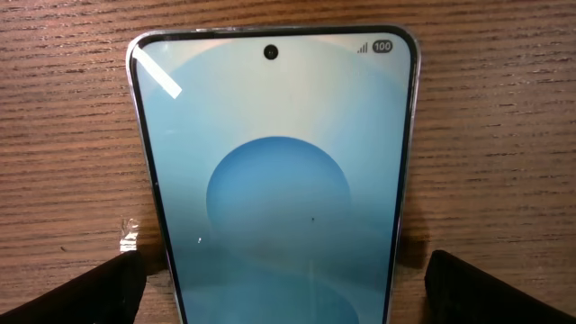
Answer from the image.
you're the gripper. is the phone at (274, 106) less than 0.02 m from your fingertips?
no

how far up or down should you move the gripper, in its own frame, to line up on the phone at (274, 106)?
up 0.051 m

